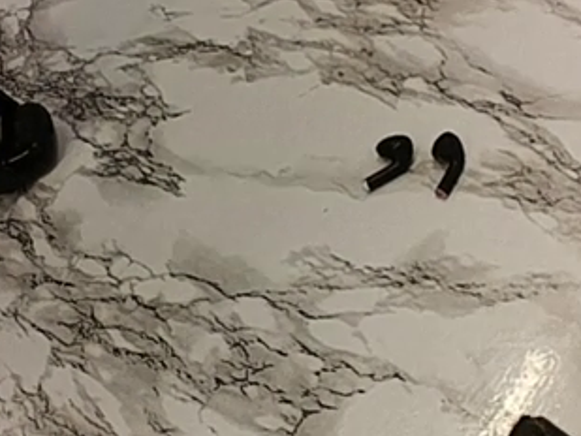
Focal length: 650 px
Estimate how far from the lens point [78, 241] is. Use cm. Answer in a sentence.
The camera is separated from point [78, 241] by 33.4 cm.

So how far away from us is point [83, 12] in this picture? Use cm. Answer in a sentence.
The z-distance from the camera to point [83, 12] is 44.7 cm.

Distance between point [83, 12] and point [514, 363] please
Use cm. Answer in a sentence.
The real-world distance between point [83, 12] and point [514, 363] is approximately 37.9 cm.

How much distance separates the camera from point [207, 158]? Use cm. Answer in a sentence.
The z-distance from the camera to point [207, 158] is 34.4 cm.

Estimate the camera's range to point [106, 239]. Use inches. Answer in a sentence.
In this image, the depth of point [106, 239] is roughly 13.0 in.

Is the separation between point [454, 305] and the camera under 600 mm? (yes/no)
Yes

